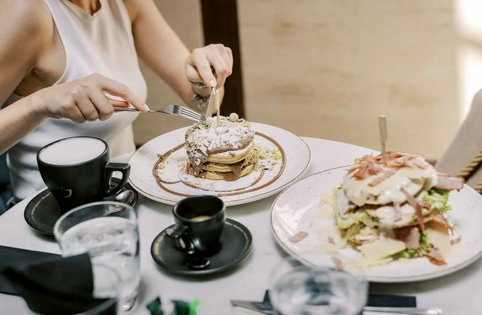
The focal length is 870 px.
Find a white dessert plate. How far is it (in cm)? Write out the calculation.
Location: (242, 190)
Endpoints: (130, 174), (310, 160)
Size in the image = sqrt((310 - 130)^2 + (174 - 160)^2) = 181 px
True size: about 24.6 cm
Depth = focal length * true size / size in the image = 870 * 24.6 / 181 = 118.2 cm
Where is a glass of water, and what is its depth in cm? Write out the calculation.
Location: (105, 243)
Endpoints: (79, 207), (137, 294)
Size in the image = sqrt((137 - 79)^2 + (294 - 207)^2) = 105 px
True size: about 11.3 cm
Depth = focal length * true size / size in the image = 870 * 11.3 / 105 = 93.6 cm
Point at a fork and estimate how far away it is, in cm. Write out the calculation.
Location: (169, 111)
Endpoints: (113, 106), (205, 118)
Size in the image = sqrt((205 - 113)^2 + (118 - 106)^2) = 93 px
True size: about 13.0 cm
Depth = focal length * true size / size in the image = 870 * 13.0 / 93 = 121.6 cm
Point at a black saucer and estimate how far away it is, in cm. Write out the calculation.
Location: (51, 210)
Endpoints: (24, 217), (134, 189)
Size in the image = sqrt((134 - 24)^2 + (217 - 189)^2) = 114 px
True size: about 14.5 cm
Depth = focal length * true size / size in the image = 870 * 14.5 / 114 = 110.7 cm
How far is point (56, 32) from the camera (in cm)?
131.4
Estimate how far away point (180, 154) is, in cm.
126.4
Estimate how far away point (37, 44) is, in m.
1.268
